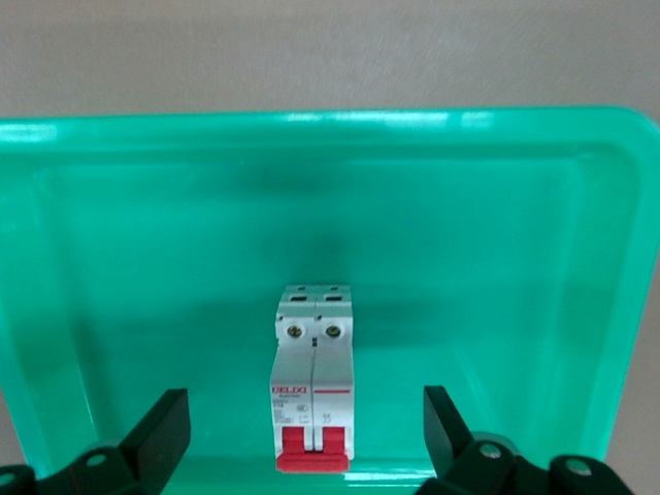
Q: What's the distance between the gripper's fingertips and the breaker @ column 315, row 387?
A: 0.005 meters
